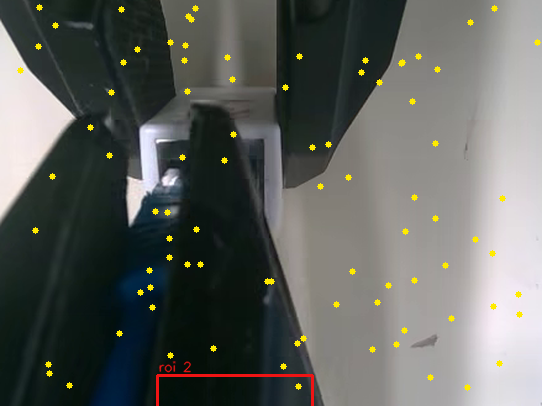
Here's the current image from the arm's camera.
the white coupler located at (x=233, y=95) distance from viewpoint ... 90 millimeters
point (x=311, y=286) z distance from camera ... 116 millimeters
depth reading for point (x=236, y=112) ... 79 millimeters
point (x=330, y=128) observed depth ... 73 millimeters
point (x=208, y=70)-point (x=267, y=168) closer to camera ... point (x=267, y=168)
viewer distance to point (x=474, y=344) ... 119 millimeters
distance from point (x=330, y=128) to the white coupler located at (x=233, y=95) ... 25 millimeters
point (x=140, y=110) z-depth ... 71 millimeters
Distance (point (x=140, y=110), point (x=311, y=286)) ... 63 millimeters
